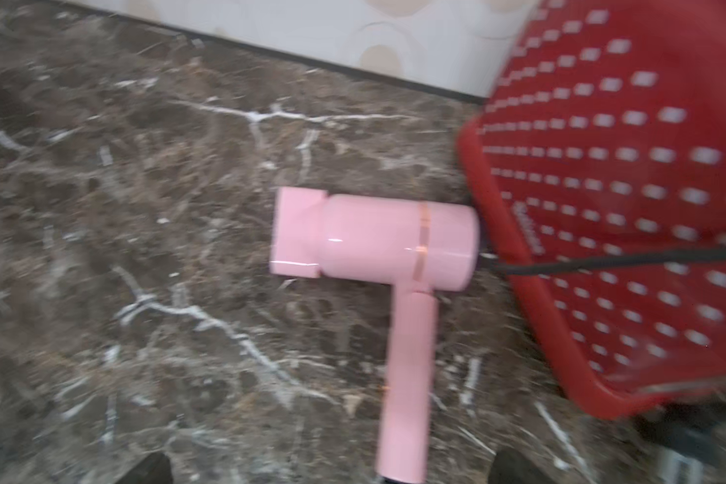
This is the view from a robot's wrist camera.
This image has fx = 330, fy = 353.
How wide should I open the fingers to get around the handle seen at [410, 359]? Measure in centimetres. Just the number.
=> 3.1
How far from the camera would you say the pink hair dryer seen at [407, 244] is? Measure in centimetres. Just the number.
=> 24.9
